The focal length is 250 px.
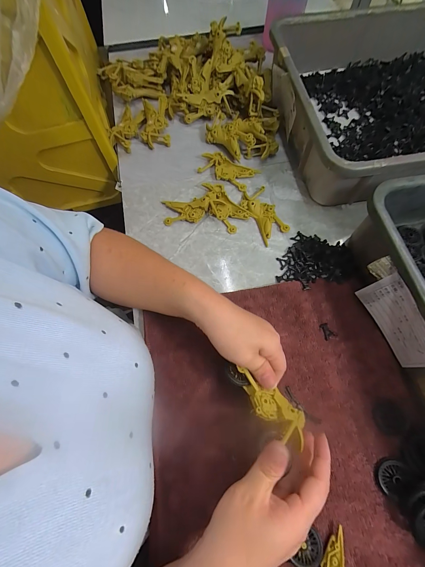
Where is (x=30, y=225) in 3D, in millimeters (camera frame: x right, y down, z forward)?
(-173, -56, 240)

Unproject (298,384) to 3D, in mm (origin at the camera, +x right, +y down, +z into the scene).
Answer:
(108, 127, 316)

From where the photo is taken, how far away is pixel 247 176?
439 mm

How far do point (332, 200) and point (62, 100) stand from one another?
432 mm

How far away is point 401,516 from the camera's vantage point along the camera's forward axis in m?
0.27

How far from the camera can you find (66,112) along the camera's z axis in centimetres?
37.7

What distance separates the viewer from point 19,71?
0.891ft

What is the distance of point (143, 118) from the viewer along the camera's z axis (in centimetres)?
49.7

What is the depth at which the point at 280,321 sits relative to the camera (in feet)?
1.14

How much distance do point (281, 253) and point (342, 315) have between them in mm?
123

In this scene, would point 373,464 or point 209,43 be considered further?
point 209,43

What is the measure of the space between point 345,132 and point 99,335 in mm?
544

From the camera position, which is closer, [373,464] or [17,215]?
[17,215]

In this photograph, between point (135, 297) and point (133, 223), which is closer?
point (135, 297)

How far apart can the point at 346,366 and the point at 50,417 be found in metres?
0.32

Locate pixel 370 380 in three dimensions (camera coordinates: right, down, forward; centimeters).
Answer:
(19.9, 12.1, 31.6)

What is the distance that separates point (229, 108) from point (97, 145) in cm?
26.2

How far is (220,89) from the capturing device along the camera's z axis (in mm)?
467

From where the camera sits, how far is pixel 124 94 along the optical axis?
1.666ft

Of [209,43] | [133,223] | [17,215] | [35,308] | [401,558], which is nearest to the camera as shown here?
[35,308]

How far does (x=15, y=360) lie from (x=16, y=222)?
0.13 meters

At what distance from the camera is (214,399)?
0.31m

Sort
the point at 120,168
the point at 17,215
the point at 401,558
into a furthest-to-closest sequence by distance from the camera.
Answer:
the point at 120,168
the point at 401,558
the point at 17,215
